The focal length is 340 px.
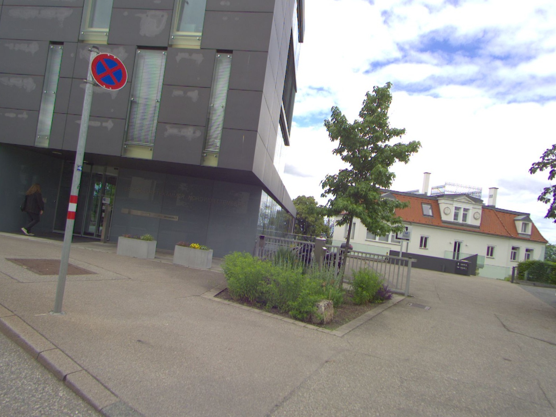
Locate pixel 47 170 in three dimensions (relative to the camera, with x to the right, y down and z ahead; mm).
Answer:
(-8576, -1337, 12878)

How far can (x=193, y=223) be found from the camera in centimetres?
1296

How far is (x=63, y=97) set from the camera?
34.8 feet

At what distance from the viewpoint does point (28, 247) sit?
29.1 ft

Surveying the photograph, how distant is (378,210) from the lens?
27.7ft

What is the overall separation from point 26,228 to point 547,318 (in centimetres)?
1616

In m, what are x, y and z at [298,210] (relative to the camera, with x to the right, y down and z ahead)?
(3.95, 0.40, 66.48)

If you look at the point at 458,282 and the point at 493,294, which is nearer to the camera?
the point at 493,294

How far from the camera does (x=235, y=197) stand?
12889 millimetres

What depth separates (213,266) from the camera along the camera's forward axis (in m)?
10.4

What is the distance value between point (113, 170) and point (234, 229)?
5532mm

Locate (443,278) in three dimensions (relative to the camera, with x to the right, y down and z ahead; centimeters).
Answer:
(896, 366, 1833)

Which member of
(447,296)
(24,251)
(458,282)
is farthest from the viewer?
(458,282)

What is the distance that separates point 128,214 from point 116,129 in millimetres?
4014

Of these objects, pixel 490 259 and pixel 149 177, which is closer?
pixel 149 177

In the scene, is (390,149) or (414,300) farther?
(414,300)

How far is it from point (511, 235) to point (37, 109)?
4227 centimetres

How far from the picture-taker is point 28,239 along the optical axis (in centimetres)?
1061

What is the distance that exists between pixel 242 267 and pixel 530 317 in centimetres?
863

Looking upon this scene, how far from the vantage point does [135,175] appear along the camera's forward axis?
43.5ft

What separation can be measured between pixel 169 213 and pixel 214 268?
4.01 meters

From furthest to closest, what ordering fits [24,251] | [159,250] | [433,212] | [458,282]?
[433,212]
[458,282]
[159,250]
[24,251]

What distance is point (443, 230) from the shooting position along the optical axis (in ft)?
119
